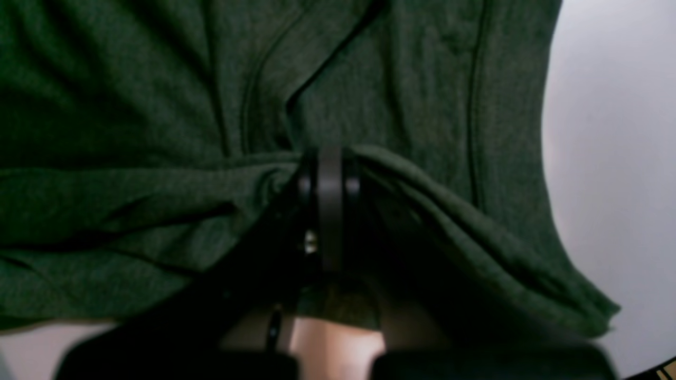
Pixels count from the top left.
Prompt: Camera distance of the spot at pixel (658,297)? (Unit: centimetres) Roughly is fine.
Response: 11

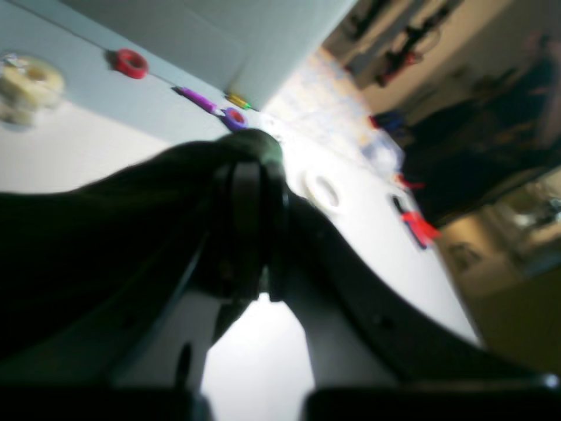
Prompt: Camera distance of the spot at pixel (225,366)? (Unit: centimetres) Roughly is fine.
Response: 34

